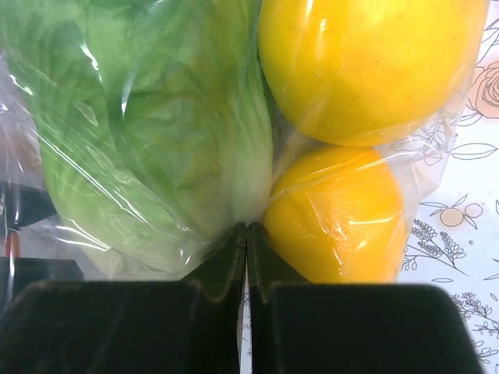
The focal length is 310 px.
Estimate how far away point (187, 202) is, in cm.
15.2
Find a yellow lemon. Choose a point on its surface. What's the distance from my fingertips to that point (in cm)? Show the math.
Where the fingertips would meet: at (246, 229), depth ≈ 14.9 cm
Yellow lemon: at (333, 221), depth ≈ 12.3 cm
Ahead = object depth − fingertip depth = 12.3 − 14.9 = -2.6 cm
Right of the fingertips ≈ 3.5 cm
Down from the fingertips ≈ -0.7 cm
Total distance = √(ahead² + right² + down²) = √((-2.6)² + 3.5² + (-0.7)²) = 4.4 cm
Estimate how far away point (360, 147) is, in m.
0.135
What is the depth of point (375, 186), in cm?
12.7
